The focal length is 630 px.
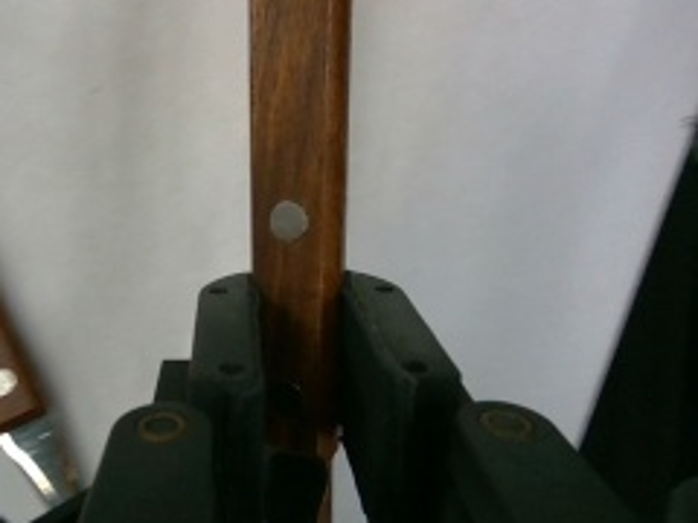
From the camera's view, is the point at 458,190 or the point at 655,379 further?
the point at 655,379

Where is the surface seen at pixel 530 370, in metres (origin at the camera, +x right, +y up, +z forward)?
(0.045, -0.028, 0.168)

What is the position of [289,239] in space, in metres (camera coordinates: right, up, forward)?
(-0.009, 0.003, 0.089)

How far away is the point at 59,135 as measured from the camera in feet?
0.453

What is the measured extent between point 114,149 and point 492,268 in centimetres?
9.7

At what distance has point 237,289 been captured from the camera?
9.3 centimetres

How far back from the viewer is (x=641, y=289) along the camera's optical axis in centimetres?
23.7

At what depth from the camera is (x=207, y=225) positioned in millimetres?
147

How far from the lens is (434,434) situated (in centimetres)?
7.2

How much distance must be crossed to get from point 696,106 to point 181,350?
0.147 m

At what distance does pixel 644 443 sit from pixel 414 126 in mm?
157

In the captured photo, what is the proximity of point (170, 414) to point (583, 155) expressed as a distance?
13.9 cm

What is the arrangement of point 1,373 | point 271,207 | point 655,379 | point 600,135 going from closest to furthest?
1. point 271,207
2. point 1,373
3. point 600,135
4. point 655,379

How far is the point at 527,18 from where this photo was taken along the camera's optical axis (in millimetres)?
169

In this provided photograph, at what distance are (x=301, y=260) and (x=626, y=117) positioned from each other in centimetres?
12.2

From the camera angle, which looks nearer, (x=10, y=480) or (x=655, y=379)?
(x=10, y=480)

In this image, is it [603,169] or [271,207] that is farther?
[603,169]

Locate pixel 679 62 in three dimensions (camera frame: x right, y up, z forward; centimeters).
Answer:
(8.4, 5.1, 18.1)

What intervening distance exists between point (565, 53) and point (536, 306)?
0.212ft

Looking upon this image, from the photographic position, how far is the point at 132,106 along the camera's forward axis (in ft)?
0.468

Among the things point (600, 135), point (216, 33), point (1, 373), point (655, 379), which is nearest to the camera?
point (1, 373)

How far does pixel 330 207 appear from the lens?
8.8 cm

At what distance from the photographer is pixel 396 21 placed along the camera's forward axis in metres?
0.160
